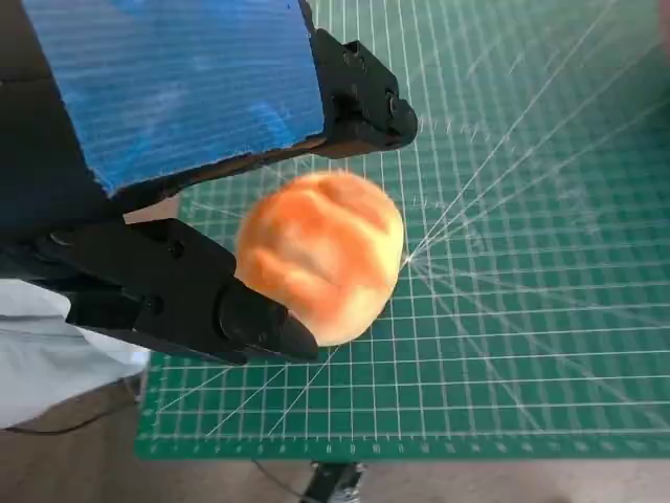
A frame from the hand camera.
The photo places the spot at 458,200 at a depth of 0.208 metres.
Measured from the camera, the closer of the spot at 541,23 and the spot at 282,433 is the spot at 282,433.
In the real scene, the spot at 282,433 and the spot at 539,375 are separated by 0.109 metres, point to point.
